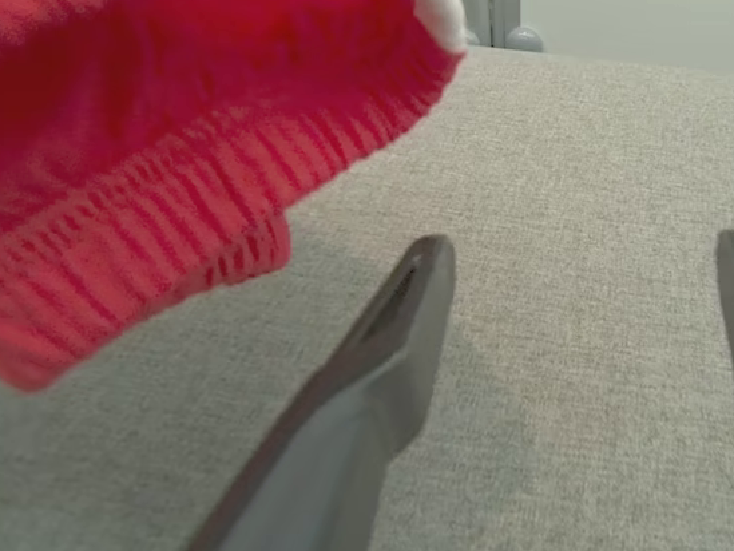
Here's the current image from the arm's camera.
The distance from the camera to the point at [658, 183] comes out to 24.2 cm.
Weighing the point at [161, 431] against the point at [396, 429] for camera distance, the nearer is the point at [396, 429].
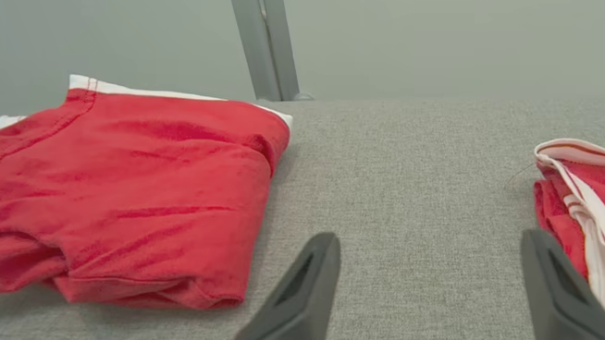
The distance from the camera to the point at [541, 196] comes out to 25.3 cm.
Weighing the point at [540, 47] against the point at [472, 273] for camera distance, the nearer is the point at [472, 273].
